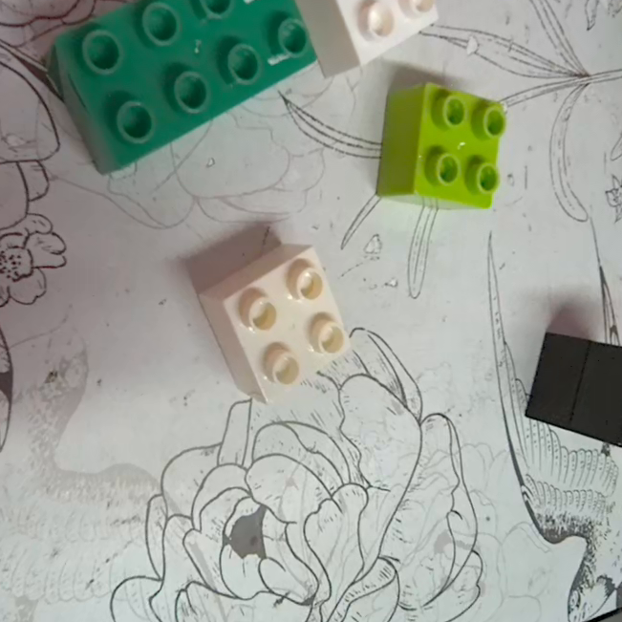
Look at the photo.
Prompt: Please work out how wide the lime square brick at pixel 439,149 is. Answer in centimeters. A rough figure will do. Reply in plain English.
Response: The estimated width of the lime square brick at pixel 439,149 is 4 centimeters.

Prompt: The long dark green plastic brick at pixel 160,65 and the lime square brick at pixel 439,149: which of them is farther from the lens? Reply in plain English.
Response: Depth comparison of the long dark green plastic brick at pixel 160,65 and the lime square brick at pixel 439,149: the farther is the lime square brick.

